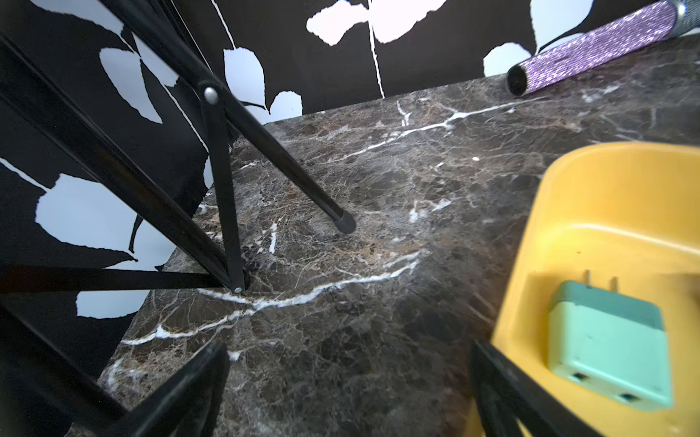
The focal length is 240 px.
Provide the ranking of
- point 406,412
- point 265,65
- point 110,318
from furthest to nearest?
point 265,65, point 110,318, point 406,412

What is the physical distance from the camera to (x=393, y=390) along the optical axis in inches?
6.12

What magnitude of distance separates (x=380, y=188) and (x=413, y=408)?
185 mm

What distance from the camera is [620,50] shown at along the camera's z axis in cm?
28.9

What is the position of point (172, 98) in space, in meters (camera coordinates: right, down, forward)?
(-0.275, -0.172, 0.389)

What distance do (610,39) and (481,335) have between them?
1.182 ft

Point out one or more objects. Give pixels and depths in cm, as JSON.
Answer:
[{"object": "mint plug", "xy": [606, 341], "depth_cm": 13.4}, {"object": "yellow box", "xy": [606, 190], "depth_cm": 17.5}]

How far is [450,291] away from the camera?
0.18 m

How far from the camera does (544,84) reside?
29.3 centimetres

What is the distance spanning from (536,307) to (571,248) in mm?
57

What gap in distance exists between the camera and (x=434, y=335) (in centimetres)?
17.0

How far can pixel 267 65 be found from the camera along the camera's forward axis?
407 millimetres

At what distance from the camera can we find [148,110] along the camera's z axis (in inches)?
13.82

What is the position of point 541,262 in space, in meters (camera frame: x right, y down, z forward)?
(0.147, 0.034, 0.183)

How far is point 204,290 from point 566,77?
46.8cm

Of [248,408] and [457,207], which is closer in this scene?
[248,408]

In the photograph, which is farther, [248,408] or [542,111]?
[542,111]

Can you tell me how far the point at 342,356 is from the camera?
0.17m
